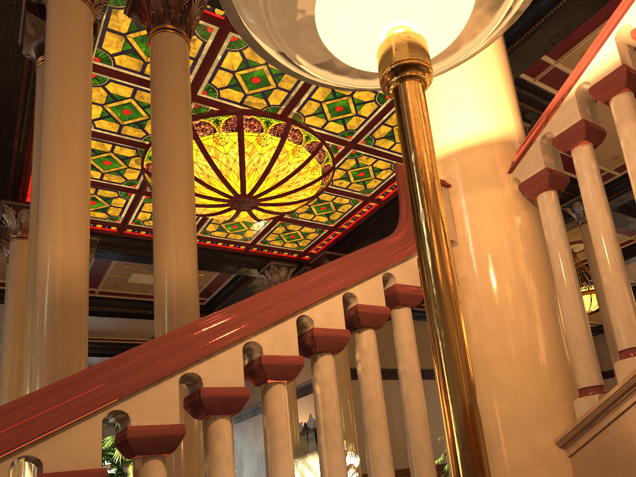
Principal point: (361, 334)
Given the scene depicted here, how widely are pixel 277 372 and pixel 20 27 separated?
6046 mm

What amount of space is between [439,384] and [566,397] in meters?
0.85

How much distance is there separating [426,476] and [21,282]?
28.0ft

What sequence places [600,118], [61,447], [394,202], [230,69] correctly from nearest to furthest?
[61,447], [230,69], [600,118], [394,202]

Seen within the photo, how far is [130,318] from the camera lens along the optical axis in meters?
14.7

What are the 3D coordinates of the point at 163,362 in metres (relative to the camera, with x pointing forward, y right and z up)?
(1.00, -0.36, -0.05)

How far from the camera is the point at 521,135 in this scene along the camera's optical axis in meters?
1.68

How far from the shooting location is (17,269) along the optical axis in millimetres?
8024

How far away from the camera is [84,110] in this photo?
427cm

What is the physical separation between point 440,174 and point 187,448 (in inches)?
120

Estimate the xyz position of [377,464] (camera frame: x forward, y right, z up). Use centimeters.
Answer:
(124, 4, -30)

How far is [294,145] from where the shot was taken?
7780mm

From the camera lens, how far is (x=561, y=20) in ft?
20.1

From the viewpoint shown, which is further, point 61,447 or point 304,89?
point 304,89

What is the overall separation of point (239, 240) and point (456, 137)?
32.3ft

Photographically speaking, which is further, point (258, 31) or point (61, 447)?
point (258, 31)

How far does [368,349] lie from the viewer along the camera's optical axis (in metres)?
1.31

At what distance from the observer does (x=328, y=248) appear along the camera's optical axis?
11813 mm

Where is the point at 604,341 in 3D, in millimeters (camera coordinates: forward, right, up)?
(23556, 10627, -314)

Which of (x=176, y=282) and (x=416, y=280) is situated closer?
(x=416, y=280)

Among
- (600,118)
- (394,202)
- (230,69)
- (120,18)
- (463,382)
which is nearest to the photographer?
(463,382)

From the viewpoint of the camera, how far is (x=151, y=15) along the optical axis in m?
4.96

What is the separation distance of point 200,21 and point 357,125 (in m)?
2.69
